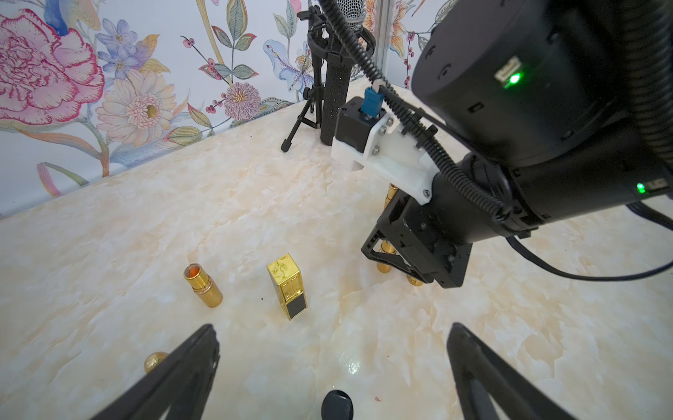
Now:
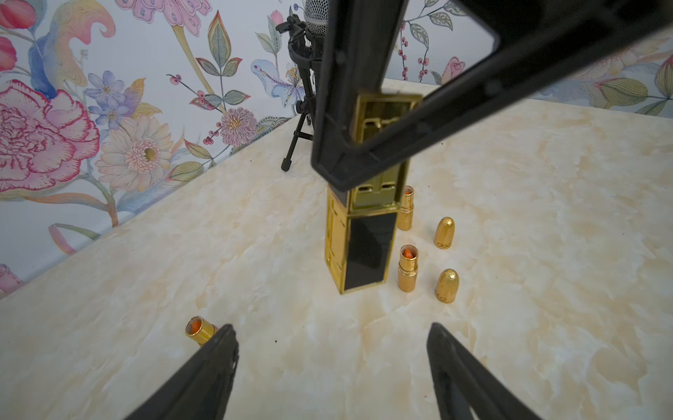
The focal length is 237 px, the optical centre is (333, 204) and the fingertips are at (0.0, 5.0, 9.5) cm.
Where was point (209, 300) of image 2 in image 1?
[200, 257]
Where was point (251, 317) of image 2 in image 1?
[241, 276]
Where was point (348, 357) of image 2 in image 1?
[326, 319]
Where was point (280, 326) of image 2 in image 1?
[267, 286]
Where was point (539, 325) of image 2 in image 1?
[488, 312]
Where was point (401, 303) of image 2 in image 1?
[377, 281]
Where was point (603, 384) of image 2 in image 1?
[528, 360]
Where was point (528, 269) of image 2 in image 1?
[487, 267]
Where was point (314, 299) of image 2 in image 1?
[301, 268]
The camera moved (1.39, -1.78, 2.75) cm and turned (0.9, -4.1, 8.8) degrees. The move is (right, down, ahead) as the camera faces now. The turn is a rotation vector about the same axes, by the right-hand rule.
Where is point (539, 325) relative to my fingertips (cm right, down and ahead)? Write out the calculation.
Same point in image 1: (488, 312)
Lens distortion: small
With the camera's turn undone = (488, 312) rotated by (-0.9, 4.1, -8.8) degrees = (531, 295)
Disparity in y = 295 − 325 = -30 px
Pixels from centre = 295 − 204 = 91 px
Depth = (focal length × move down − pixels from centre × move ahead) ÷ disparity = (237 × (-1.78) − 91 × 2.75) ÷ (-30) = (-421.86 − 250.25) ÷ (-30) = -672.11 ÷ (-30) = 22.4 cm
Right of the camera ≈ 19.6 cm
Down from the camera ≈ 10.8 cm
From the fingertips = (right, down, depth) − fingertips = (19.6, 10.8, 22.4) − (0.0, 5.0, 9.5) = (19.6, 5.8, 12.9) cm
Is that point where the fingertips would close? no
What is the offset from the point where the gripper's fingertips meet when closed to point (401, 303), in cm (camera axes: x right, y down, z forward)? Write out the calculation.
Same point in image 1: (377, 281)
Lens distortion: small
With the camera's turn undone = (377, 281) rotated by (-0.9, 4.1, -8.8) degrees = (407, 277)
Disparity in y = 277 − 303 = -26 px
Pixels from centre = 277 − 204 = 73 px
Depth = (focal length × move down − pixels from centre × move ahead) ÷ disparity = (237 × (-1.78) − 73 × 2.75) ÷ (-26) = (-421.86 − 200.75) ÷ (-26) = -622.61 ÷ (-26) = 23.9 cm
Right of the camera ≈ 7.0 cm
Down from the camera ≈ 9.5 cm
From the fingertips = (right, down, depth) − fingertips = (7.0, 9.5, 23.9) − (0.0, 5.0, 9.5) = (7.0, 4.5, 14.4) cm
Is that point where the fingertips would close? no
